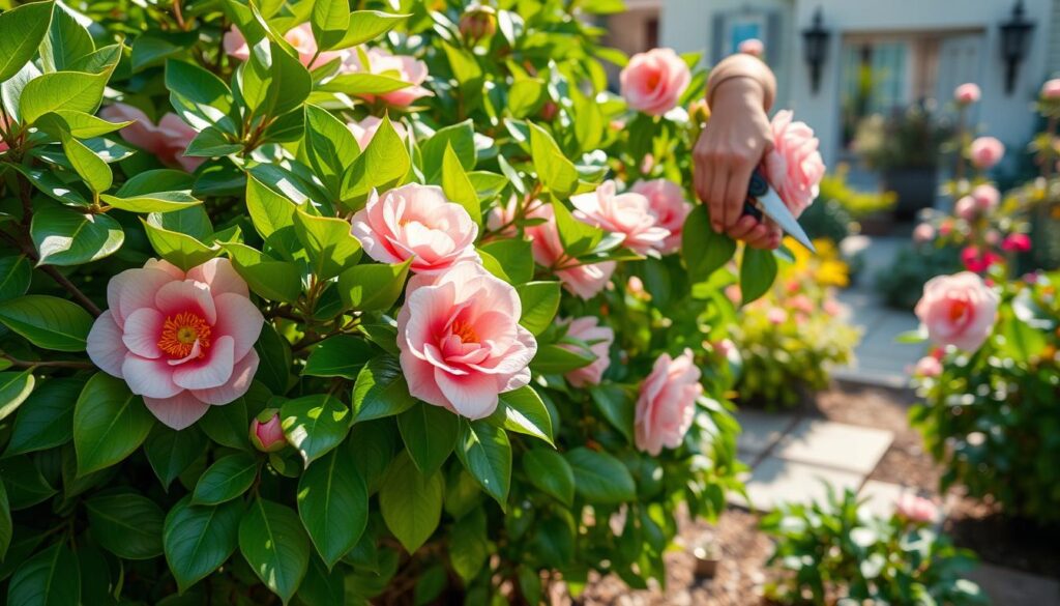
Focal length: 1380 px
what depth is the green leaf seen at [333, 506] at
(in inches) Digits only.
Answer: 32.1
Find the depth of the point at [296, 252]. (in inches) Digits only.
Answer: 32.6
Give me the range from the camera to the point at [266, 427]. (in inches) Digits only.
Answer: 32.0
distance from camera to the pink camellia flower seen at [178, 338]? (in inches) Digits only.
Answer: 32.1
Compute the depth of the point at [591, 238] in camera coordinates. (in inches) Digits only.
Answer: 36.3
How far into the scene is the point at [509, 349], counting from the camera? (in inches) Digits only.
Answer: 31.7
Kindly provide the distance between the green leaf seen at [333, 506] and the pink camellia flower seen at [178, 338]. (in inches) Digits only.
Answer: 5.3
